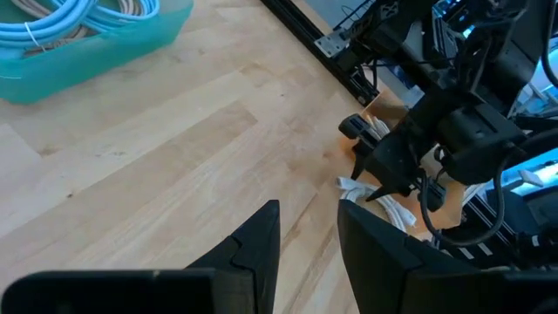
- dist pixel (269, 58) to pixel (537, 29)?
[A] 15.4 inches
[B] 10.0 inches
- [A] 15.4 inches
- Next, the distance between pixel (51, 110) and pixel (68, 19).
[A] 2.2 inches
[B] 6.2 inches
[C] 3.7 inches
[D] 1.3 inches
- [C] 3.7 inches
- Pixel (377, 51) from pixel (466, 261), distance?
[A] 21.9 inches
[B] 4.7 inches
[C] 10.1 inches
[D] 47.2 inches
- [A] 21.9 inches
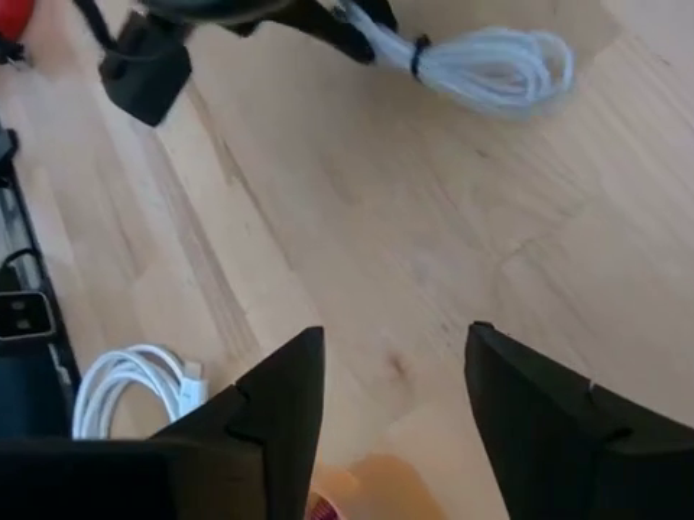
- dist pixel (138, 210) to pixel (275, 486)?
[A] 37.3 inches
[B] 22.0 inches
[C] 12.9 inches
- [C] 12.9 inches
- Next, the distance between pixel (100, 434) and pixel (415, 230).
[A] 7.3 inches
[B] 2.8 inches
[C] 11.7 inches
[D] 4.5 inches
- [C] 11.7 inches
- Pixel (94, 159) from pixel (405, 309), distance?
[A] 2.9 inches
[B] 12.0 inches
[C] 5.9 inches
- [B] 12.0 inches
